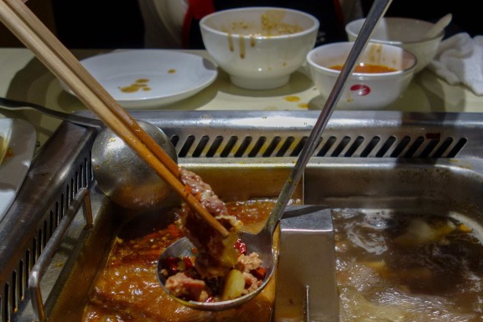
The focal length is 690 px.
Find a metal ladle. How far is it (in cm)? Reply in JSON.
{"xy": [106, 156], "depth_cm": 53.9}
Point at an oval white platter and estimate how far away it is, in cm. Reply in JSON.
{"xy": [150, 75], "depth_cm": 76.5}
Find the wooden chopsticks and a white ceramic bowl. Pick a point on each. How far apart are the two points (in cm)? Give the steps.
Wooden chopsticks: at (78, 78), depth: about 42.0 cm
White ceramic bowl: at (258, 44), depth: about 69.0 cm
Offset across the image: about 13.2 cm
Depth offset = 69.0 - 42.0 = 27.0 cm
Distance = sqrt(offset across the image^2 + depth offset^2) = sqrt(13.2^2 + 27.0^2) = 30.1 cm
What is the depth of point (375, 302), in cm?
50.3
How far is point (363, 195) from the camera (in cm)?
59.9
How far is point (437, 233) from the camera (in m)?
0.57
